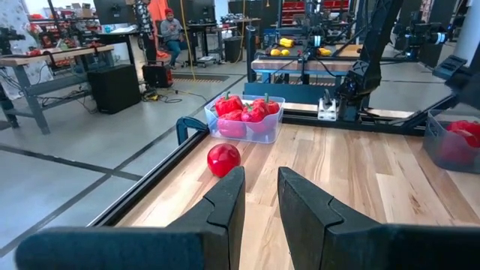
Horizontally, the red tomato at (223, 160) is offset from the gripper to the left.
The along-axis distance from the fingertips to the red tomato at (223, 160) works out to 32.9 centimetres.
